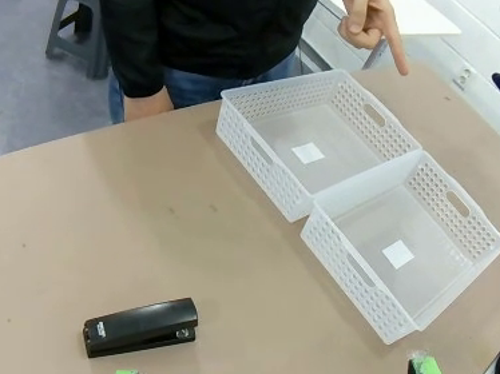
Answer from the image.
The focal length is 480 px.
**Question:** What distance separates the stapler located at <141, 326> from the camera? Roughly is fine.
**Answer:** 0.46 m.

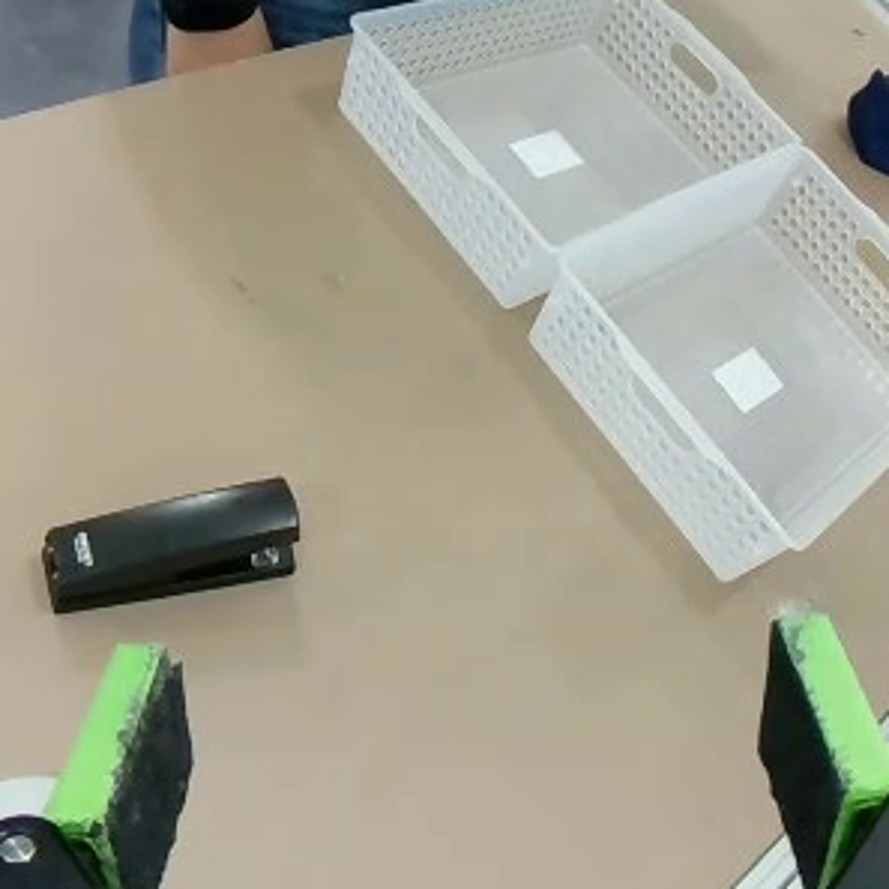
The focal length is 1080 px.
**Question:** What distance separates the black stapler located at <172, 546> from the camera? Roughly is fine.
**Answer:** 0.46 m.

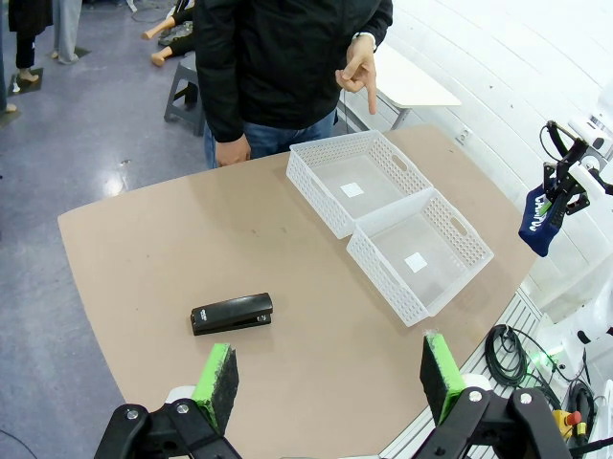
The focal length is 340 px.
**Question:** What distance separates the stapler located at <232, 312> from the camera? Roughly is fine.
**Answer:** 0.47 m.

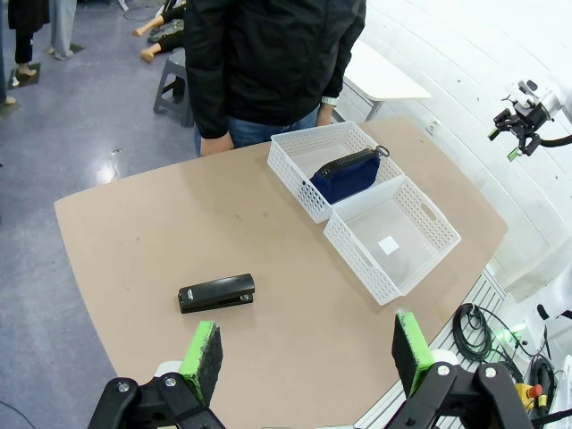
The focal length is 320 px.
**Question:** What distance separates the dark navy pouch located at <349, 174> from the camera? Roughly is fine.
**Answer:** 0.70 m.

